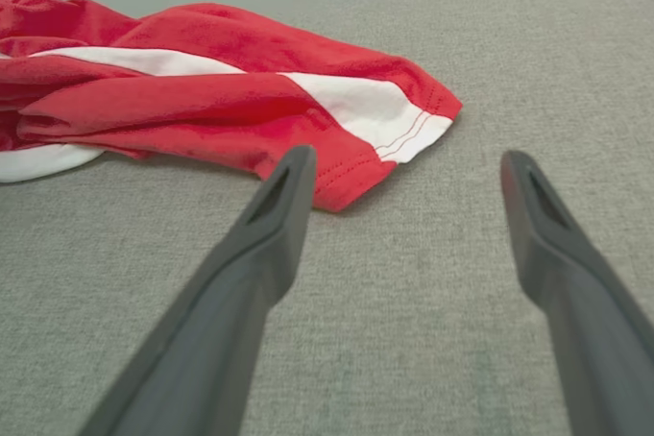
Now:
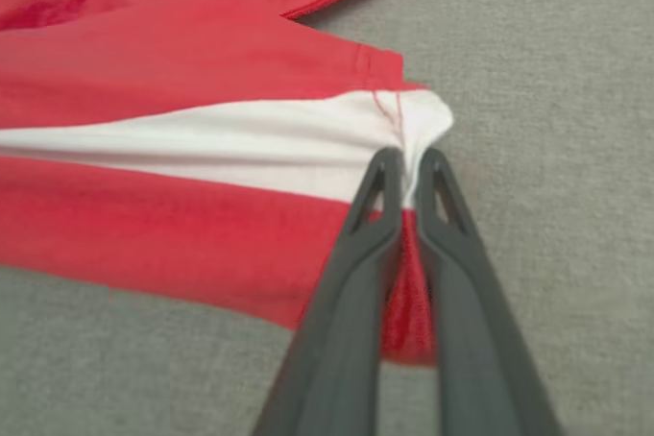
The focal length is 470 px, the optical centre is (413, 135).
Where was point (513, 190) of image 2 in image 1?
[462, 172]
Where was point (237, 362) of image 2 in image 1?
hidden
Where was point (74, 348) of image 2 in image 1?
[63, 365]
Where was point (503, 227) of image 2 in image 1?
[460, 196]
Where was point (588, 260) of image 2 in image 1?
hidden
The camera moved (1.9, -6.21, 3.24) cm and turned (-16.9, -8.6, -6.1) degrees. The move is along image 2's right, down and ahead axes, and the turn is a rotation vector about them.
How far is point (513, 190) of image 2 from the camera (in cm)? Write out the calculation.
In image 1: (462, 172)
Lens distortion: small
Without the rotation = (462, 172) rotated by (16.9, 8.6, 6.1) degrees = (540, 40)
Shift in y = 40 − 190 = -150 px
Pixels from centre = 40 − 135 = -95 px
Depth = (focal length × move down − pixels from centre × move ahead) / shift = (470 × (-6.21) − (-95) × 3.24) / (-150) = (-2918.7 − (-307.8)) / (-150) = -2610.9 / (-150) = 17.4 cm
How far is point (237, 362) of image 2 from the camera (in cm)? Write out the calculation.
In image 1: hidden, so can't triangulate
Depth ≈ 15.8 cm
